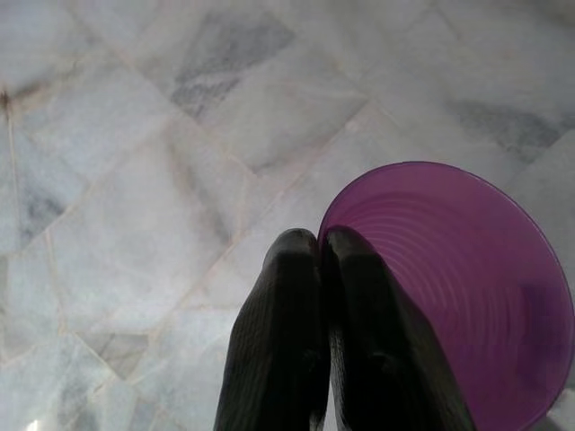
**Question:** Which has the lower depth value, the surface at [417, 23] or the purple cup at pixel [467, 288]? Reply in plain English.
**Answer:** Of the purple cup at pixel [467, 288] and the surface at [417, 23], the one nearer the lens is the purple cup at pixel [467, 288].

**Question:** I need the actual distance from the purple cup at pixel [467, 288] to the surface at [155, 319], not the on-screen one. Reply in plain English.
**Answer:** Going straight from the purple cup at pixel [467, 288] to the surface at [155, 319] covers 68.5 cm.

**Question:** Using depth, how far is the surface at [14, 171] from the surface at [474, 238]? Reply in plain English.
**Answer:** From the surface at [14, 171] to the surface at [474, 238] it is 89.0 cm.

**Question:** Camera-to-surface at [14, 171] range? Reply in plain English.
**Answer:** The camera is separated from the surface at [14, 171] by 74.8 cm.

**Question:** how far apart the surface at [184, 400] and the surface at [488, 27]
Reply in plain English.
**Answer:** From the surface at [184, 400] to the surface at [488, 27] it is 99.7 cm.

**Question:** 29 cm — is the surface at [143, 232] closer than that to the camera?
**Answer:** no

